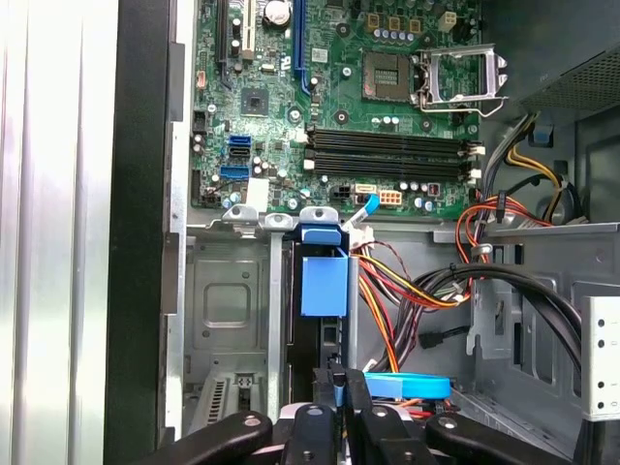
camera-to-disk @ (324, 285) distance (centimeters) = 16.9
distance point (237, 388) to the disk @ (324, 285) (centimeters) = 15.1
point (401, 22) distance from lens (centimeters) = 32.5
